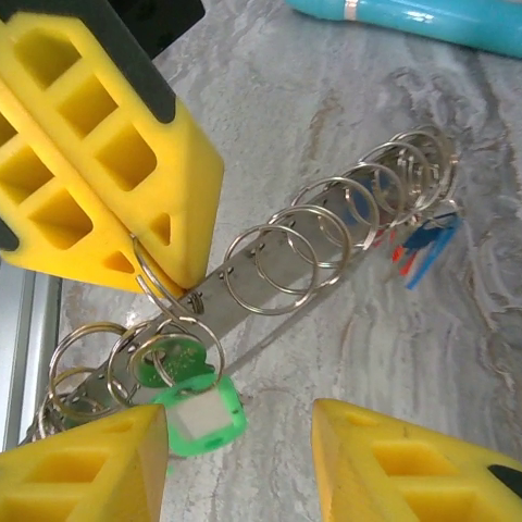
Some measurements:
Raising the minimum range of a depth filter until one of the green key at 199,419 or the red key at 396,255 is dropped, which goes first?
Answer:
The green key
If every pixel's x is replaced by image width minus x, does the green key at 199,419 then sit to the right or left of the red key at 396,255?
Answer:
Right
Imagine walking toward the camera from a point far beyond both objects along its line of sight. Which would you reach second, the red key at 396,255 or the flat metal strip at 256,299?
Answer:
The flat metal strip
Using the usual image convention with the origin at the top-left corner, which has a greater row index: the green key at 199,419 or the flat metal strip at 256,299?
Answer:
The green key
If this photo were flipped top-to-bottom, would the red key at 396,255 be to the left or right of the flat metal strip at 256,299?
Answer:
Right
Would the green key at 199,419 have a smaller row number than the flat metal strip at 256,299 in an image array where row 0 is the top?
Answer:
No
